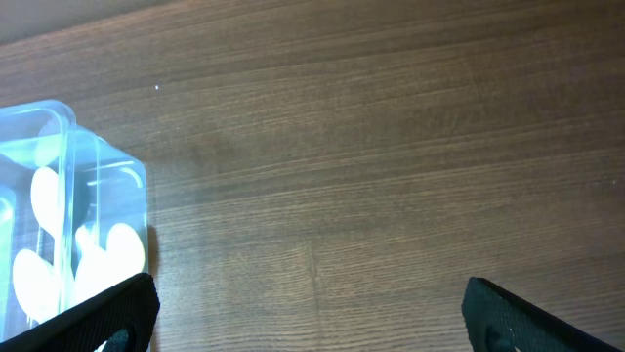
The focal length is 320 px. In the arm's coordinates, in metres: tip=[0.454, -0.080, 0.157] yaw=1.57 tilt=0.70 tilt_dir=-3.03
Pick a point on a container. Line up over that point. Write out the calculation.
Container: at (65, 169)
Going straight down, the gripper lands at: (329, 272)
Offset right in the image ≈ -0.164 m
Offset up in the image ≈ 0.063 m
Image right, in the arm's axes = (cos(yaw), sin(yaw)) = (cos(1.57), sin(1.57)) = (0.001, 1.000)
Image up, in the arm's axes = (-sin(yaw), cos(yaw)) = (-1.000, 0.001)
Move = offset right × image right + offset up × image up = -0.164 × (0.001, 1.000) + 0.063 × (-1.000, 0.001) = (-0.063, -0.164) m
Goal = tip + move = (0.454, -0.080) + (-0.063, -0.164) = (0.391, -0.244) m
Distance to move = √((-0.063)² + (-0.164)²) = 0.176 m
Lined up before the move (within 0.02 m)? 0.176 ≥ 0.02, so no
